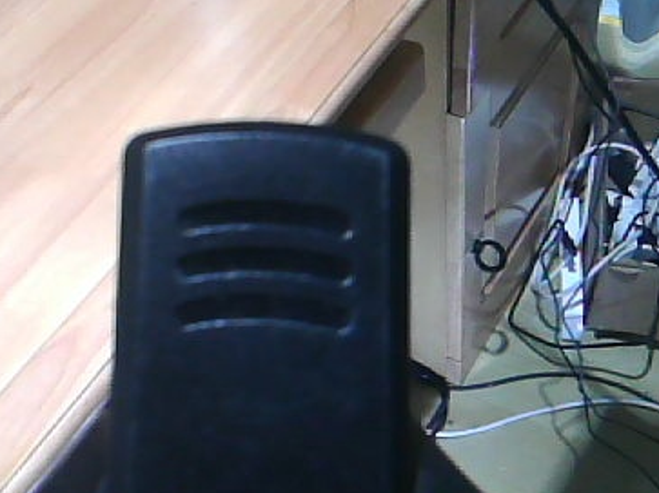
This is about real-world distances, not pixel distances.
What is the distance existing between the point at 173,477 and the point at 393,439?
0.077ft

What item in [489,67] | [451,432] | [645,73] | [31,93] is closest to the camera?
[31,93]

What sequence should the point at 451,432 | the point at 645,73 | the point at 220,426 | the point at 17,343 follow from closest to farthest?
the point at 220,426 < the point at 17,343 < the point at 451,432 < the point at 645,73

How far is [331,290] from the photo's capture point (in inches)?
3.75

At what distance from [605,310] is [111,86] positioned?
0.854 meters

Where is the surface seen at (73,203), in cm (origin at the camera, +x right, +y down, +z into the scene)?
(-15.3, -2.6, 52.0)

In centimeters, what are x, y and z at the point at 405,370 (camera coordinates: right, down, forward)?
(0.8, 1.3, 9.8)

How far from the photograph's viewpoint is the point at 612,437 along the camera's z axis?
120.3 centimetres

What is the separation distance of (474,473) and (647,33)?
2.931 ft

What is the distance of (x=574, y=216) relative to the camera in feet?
4.238

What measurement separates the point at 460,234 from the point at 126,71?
0.507 m

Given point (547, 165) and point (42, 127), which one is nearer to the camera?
point (42, 127)

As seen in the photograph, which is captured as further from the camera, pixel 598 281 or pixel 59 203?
pixel 598 281

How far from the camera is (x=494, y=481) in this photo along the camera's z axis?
1.166 meters

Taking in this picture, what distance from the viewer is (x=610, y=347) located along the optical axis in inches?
50.02

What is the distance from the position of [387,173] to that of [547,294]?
1.240 m

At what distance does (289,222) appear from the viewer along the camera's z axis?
0.095 metres

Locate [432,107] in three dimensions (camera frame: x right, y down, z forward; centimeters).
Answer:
(9.7, -13.3, 86.5)

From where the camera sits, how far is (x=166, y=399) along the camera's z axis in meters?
0.092

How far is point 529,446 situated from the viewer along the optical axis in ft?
3.855

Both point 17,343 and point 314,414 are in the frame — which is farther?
point 17,343

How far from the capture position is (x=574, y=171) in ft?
4.352
